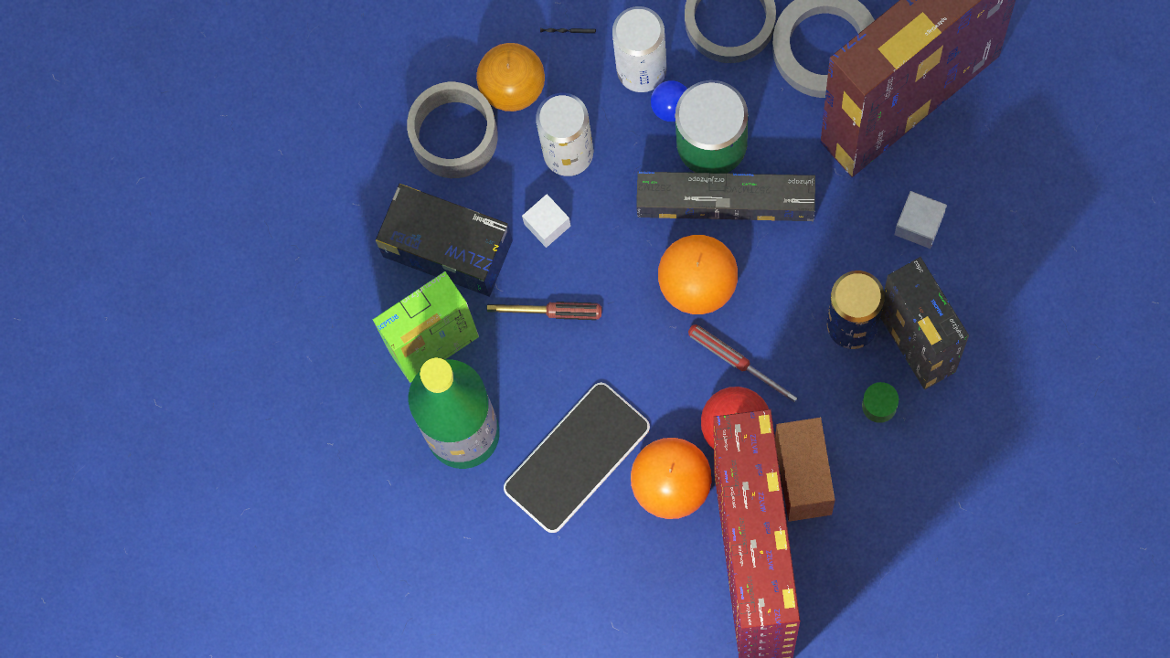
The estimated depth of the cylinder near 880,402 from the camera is 10.1 ft.
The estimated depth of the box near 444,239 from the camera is 10.2 ft.
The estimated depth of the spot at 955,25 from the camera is 9.6 ft.
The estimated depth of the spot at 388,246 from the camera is 10.2 ft.
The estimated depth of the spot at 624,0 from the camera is 10.6 ft.
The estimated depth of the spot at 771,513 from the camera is 9.1 ft.
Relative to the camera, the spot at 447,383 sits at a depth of 9.3 ft.
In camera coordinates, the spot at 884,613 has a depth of 10.1 ft.
